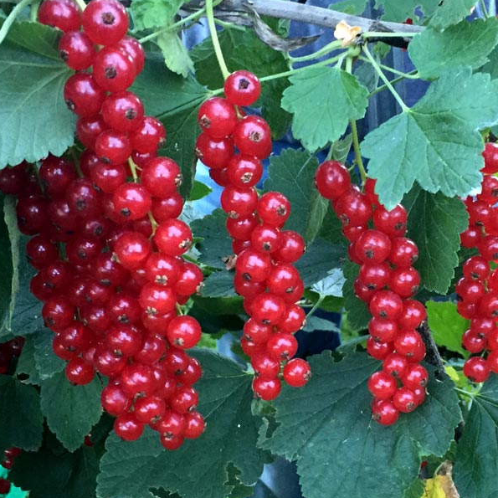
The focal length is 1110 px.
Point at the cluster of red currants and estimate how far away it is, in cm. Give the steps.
Position in the image: (115, 238)
Edge pixels: (71, 0), (141, 432)
Span in pixels = √((141 − 71)² + (432 − 0)²) = 438 px
Physical span ≈ 10.9 cm
Distance from the camera = focal length × physical span ÷ span in pixels = 1110 × 10.9 ÷ 438 = 27.6 cm
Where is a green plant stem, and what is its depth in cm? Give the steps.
Position in the image: (288, 72)
Edge pixels: (207, 95), (343, 57)
Span in pixels = √((343 − 207)² + (95 − 57)²) = 141 px
Physical span ≈ 3.7 cm
Distance from the camera = focal length × physical span ÷ span in pixels = 1110 × 3.7 ÷ 141 = 29.1 cm
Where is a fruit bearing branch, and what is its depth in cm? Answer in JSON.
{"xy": [253, 6], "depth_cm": 28.1}
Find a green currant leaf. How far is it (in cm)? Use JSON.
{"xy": [195, 457], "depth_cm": 36.1}
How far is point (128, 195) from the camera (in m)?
0.259
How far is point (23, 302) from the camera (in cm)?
37.6
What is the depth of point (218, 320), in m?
0.461
